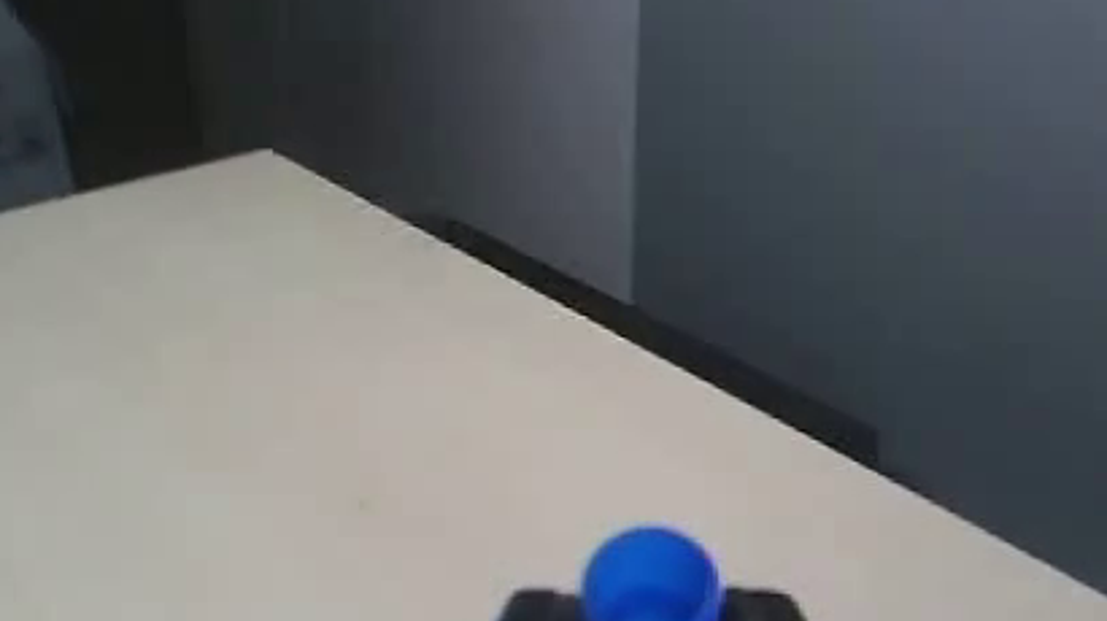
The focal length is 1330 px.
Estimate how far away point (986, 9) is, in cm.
85.0
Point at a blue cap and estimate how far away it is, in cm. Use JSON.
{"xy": [652, 587], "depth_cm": 11.1}
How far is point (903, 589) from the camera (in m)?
0.562
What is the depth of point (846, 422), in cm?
106.7
